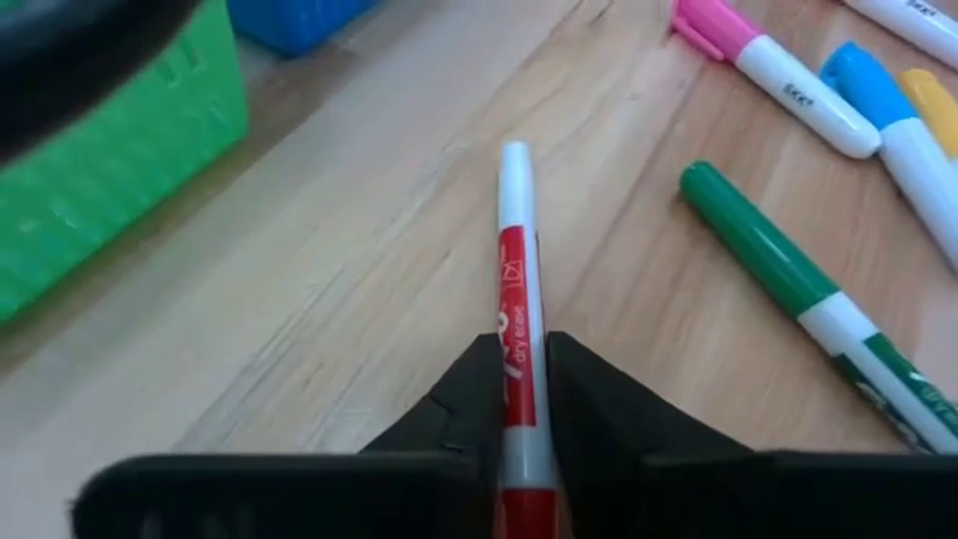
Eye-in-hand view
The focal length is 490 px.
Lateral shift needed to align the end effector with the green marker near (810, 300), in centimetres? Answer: 6.5cm to the right
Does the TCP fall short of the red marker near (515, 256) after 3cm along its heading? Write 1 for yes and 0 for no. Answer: 0
